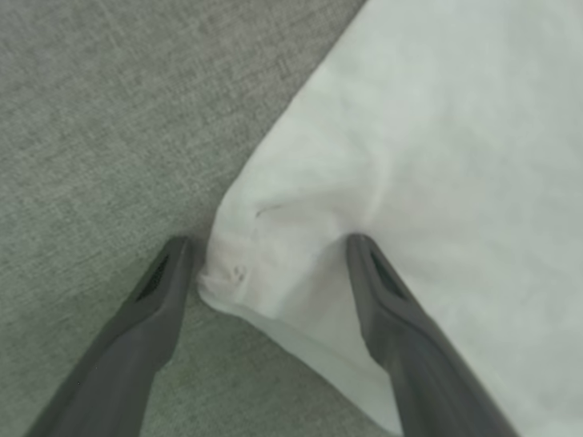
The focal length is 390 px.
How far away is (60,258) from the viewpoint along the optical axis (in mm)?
83

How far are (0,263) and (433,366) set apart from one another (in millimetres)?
94

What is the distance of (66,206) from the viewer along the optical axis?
0.080 metres

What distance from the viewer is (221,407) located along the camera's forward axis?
0.096 metres

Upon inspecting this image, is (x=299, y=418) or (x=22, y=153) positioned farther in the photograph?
(x=299, y=418)

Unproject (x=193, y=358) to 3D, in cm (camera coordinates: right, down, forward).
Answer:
(-2.4, 3.5, 9.4)

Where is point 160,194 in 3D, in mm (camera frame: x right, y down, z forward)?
(-29, -5, 83)

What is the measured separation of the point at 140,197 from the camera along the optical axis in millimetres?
82

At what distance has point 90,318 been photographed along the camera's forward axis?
0.286 feet

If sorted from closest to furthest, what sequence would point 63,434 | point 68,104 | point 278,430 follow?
point 63,434 < point 68,104 < point 278,430

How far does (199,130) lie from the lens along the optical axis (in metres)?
0.083

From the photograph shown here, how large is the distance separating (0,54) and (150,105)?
3.2 cm

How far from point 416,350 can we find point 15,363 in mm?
94

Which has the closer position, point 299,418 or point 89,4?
point 89,4

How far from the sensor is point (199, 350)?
94 mm

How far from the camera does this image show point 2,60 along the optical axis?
0.073m

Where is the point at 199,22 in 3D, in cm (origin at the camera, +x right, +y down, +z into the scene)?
(-1.8, -3.9, 7.5)

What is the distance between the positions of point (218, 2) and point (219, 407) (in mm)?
93

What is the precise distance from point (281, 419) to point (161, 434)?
0.104ft

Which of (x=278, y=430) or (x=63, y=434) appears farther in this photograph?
(x=278, y=430)

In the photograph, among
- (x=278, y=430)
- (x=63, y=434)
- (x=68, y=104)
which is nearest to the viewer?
(x=63, y=434)

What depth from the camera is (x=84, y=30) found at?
73 millimetres

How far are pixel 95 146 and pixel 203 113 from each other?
0.077ft
